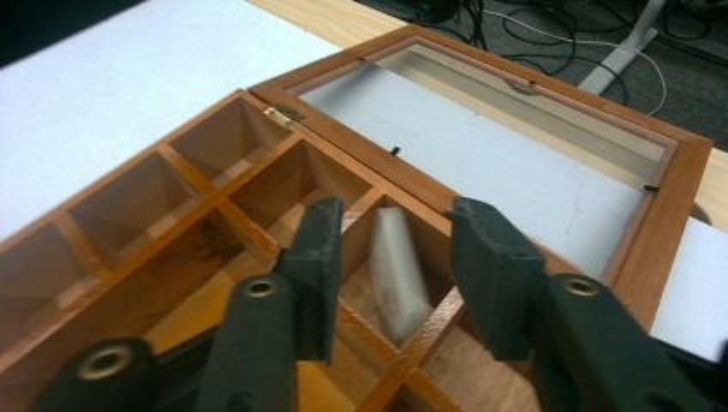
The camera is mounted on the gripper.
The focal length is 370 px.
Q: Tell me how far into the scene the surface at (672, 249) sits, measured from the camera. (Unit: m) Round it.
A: The camera is 0.18 m from the surface at (672, 249).
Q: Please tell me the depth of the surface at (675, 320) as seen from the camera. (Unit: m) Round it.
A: 0.19 m.
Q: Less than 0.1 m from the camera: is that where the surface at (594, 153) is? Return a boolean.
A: False
